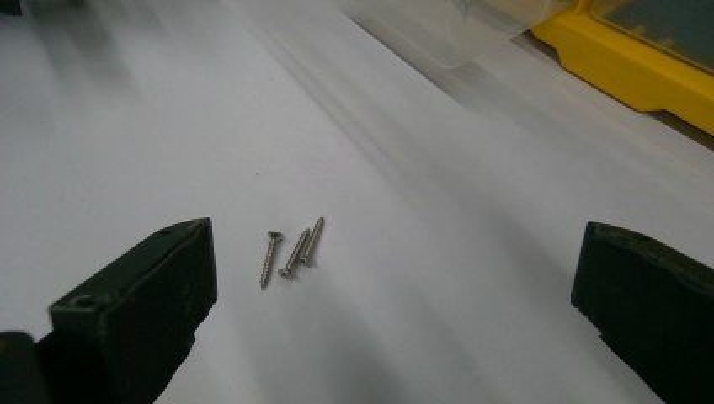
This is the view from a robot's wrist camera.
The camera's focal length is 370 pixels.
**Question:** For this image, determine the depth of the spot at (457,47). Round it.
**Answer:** 18 cm from the camera.

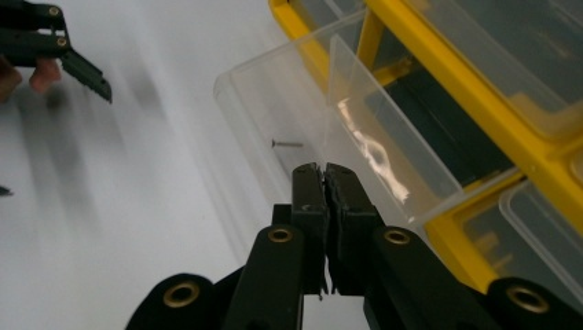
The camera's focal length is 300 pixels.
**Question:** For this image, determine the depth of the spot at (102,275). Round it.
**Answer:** 22 cm from the camera.

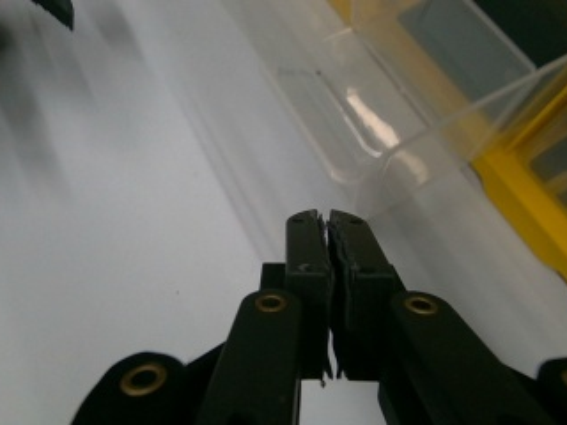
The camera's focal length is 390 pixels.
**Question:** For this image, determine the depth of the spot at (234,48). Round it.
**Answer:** 27 cm from the camera.

